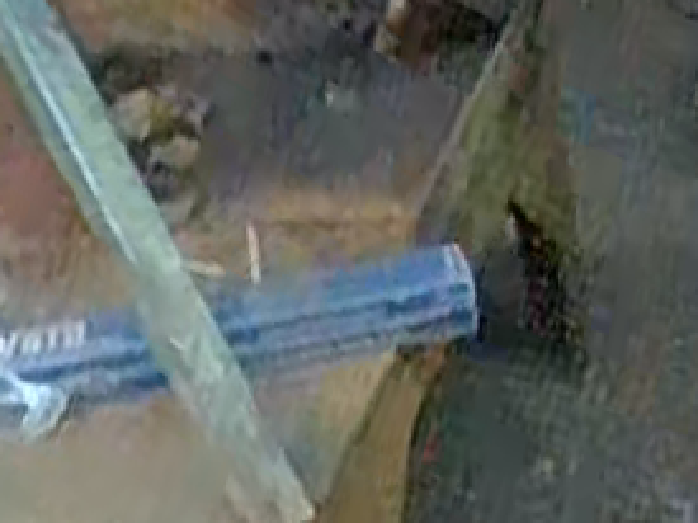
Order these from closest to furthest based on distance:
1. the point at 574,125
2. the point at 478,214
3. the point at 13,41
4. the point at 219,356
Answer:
the point at 219,356, the point at 13,41, the point at 574,125, the point at 478,214

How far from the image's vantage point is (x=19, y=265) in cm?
105.5

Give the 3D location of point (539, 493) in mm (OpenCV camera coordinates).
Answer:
(126, 154, 1146)

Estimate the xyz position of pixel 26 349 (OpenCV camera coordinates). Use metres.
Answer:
(-0.165, 0.045, 0.924)

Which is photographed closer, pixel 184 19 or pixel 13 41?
pixel 13 41

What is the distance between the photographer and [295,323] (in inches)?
37.35

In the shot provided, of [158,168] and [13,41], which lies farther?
[158,168]

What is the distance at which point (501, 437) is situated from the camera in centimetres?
111.3

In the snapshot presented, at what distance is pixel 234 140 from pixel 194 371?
37.8 cm

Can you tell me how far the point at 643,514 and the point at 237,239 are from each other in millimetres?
331

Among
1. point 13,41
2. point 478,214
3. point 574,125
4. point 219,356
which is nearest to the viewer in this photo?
point 219,356

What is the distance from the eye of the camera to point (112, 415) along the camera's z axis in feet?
2.938

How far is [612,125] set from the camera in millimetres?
1070

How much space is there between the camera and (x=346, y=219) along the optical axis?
1077 mm

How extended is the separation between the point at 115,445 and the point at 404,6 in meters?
0.536

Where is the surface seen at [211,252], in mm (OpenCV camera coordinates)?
(-78, -5, 1027)

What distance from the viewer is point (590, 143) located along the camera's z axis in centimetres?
111.6

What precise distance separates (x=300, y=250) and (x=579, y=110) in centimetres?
21.6

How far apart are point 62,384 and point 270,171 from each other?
0.268 meters

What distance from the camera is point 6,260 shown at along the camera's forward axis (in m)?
1.067

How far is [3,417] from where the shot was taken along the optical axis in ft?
2.988

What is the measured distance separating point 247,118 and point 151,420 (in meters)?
0.328

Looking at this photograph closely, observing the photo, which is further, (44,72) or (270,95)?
(270,95)
